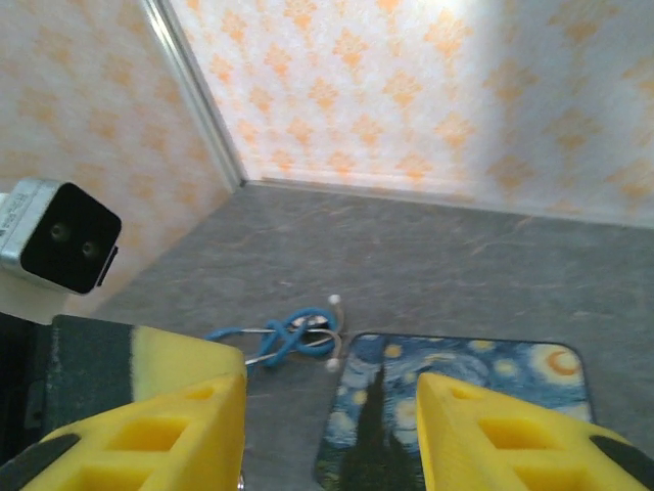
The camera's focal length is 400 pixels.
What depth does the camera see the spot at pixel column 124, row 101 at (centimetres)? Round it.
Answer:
Estimated at 69 centimetres.
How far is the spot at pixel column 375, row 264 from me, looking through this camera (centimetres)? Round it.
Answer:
Looks like 53 centimetres.
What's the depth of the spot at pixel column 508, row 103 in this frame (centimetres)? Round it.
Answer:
49 centimetres from the camera.
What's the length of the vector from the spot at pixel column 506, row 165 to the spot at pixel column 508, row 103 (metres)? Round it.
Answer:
Approximately 0.09 metres.
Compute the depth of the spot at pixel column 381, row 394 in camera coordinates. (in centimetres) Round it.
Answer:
Depth: 30 centimetres.
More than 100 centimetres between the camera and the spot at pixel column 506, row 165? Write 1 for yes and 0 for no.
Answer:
0
